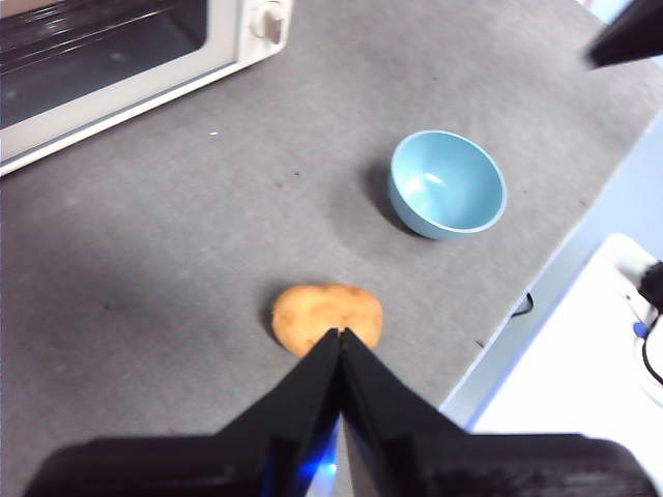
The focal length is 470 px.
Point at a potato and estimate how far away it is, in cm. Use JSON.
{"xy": [326, 316], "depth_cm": 37.4}
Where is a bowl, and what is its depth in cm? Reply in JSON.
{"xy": [447, 184], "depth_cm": 52.0}
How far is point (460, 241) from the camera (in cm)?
50.2
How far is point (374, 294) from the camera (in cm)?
44.8
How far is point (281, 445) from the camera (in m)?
0.064
